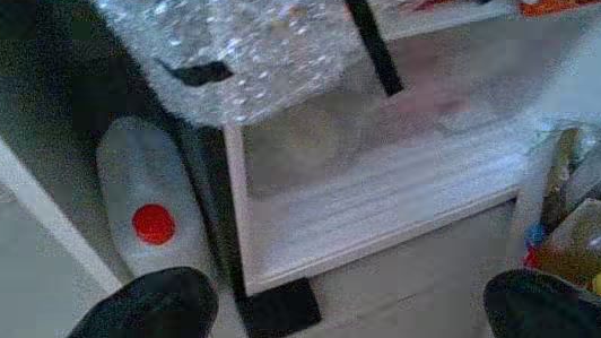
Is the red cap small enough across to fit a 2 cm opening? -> No.
